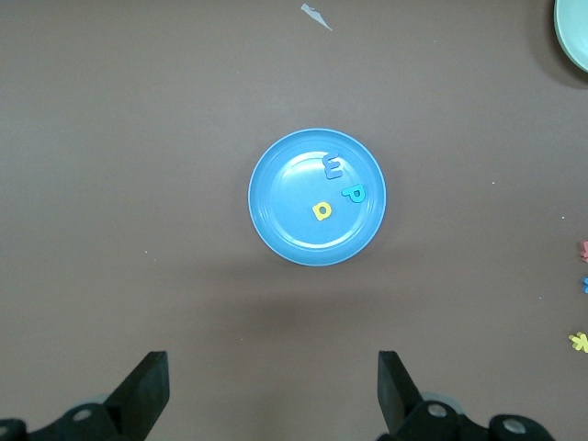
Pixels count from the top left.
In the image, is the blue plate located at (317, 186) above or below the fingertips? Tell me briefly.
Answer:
The blue plate located at (317, 186) appears above the fingertips in the image.
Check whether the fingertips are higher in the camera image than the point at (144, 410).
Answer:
Yes.
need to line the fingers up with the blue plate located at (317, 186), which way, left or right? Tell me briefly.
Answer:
Right, judging by the image.
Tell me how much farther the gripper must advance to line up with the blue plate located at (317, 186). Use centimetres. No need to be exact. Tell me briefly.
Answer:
37 cm in the pointing direction.
